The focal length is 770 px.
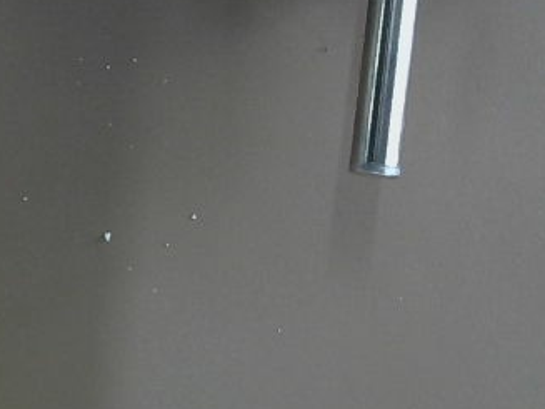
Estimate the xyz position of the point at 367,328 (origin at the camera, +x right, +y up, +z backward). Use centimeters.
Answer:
(4.1, -5.3, -33.4)

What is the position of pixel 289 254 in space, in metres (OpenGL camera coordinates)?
(0.007, -0.021, -0.331)

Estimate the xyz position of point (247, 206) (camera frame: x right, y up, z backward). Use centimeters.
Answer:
(-1.1, -0.1, -32.8)

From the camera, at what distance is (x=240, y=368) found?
13.18 inches

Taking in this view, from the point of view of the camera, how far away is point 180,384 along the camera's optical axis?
0.335 meters

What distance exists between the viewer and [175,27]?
32.0 centimetres

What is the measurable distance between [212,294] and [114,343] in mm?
46

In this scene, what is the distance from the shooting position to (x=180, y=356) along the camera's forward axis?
1.095ft

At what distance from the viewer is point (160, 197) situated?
12.87 inches

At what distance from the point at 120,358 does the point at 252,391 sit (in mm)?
58

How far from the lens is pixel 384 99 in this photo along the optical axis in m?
0.271

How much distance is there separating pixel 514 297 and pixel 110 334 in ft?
0.572

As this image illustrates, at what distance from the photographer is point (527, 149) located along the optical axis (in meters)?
0.328

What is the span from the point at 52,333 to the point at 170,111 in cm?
10.6

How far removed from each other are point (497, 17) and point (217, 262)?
158 mm

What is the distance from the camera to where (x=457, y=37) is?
323 millimetres

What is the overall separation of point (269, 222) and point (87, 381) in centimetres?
10.2

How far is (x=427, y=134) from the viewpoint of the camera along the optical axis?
327mm
